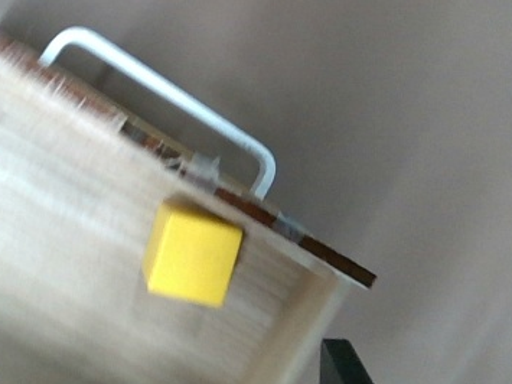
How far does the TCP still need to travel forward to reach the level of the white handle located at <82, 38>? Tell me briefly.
The white handle located at <82, 38> is 21.4 cm ahead.
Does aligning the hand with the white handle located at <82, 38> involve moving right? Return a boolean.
False
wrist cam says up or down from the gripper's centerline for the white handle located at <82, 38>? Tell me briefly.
I'd say up.
